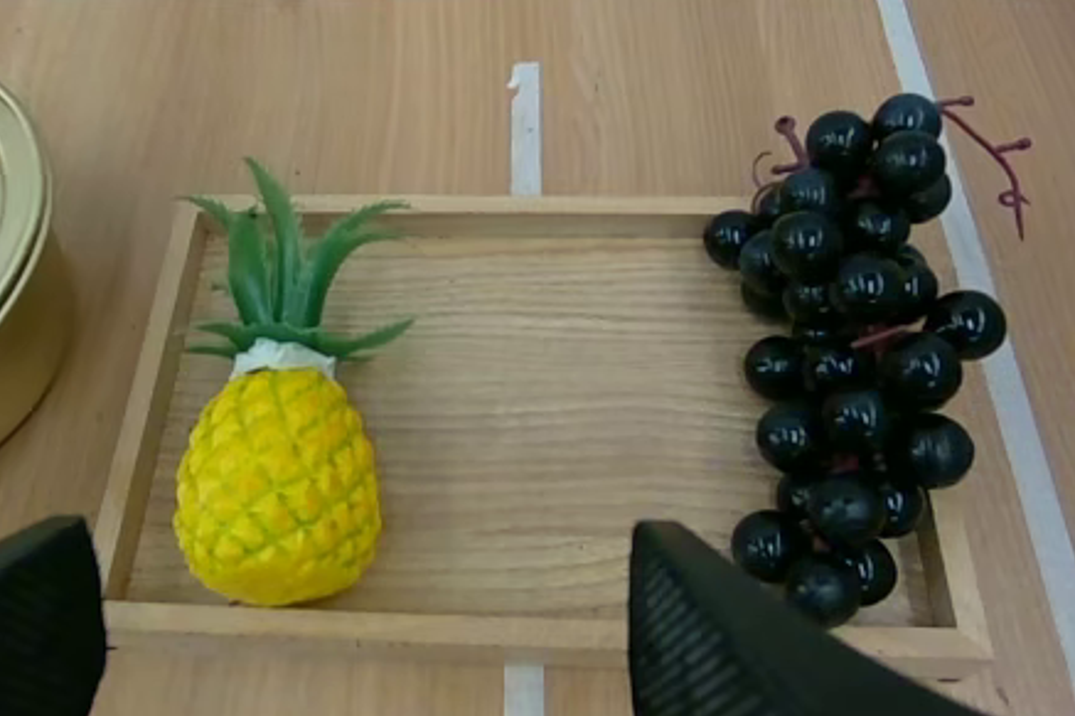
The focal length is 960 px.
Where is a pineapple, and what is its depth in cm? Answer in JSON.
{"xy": [276, 483], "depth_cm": 25.1}
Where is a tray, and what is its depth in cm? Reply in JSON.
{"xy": [559, 402], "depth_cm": 32.2}
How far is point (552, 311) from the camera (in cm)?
34.0
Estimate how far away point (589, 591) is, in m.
0.288
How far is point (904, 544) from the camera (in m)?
0.287
